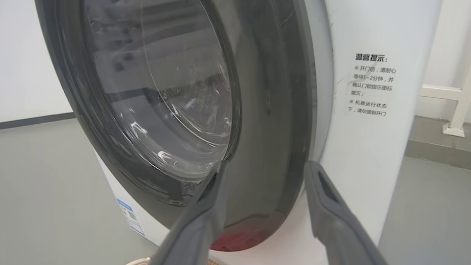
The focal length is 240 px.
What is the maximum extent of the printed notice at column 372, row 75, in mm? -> 46 mm
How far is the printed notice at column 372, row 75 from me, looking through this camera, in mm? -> 173 mm
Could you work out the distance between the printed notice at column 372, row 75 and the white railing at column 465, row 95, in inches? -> 32.6 in
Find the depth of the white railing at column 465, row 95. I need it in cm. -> 76.1 cm
